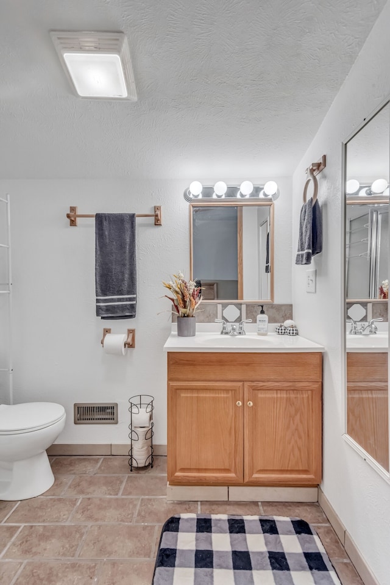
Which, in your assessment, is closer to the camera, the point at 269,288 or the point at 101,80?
the point at 101,80

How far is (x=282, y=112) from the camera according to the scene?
68.6 inches

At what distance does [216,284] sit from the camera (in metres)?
2.61

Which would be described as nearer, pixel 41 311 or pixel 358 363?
pixel 358 363

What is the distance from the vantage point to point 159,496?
206cm

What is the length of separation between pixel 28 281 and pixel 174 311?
1.13m

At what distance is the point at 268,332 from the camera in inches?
102

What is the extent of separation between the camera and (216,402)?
1972 millimetres

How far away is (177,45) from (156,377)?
2.08 m

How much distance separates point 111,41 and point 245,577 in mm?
2159

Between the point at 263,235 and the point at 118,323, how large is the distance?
128 centimetres

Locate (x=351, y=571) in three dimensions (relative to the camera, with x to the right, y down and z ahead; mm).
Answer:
(674, 1195, 1487)

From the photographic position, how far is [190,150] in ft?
7.13

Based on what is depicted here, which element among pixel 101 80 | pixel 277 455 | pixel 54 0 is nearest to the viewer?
pixel 54 0

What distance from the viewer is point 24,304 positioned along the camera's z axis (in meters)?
2.64

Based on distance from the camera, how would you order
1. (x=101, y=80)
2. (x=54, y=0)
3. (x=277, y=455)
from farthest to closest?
(x=277, y=455) → (x=101, y=80) → (x=54, y=0)

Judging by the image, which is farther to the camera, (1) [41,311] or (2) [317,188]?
(1) [41,311]

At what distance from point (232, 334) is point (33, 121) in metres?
1.77

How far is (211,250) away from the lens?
8.53 feet

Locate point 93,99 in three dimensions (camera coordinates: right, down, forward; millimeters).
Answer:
(-458, -869, 1563)

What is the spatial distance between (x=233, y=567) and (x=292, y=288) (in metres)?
1.74

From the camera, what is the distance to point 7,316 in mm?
2660

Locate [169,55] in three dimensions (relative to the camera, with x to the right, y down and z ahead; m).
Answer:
(-0.10, -0.91, 1.33)
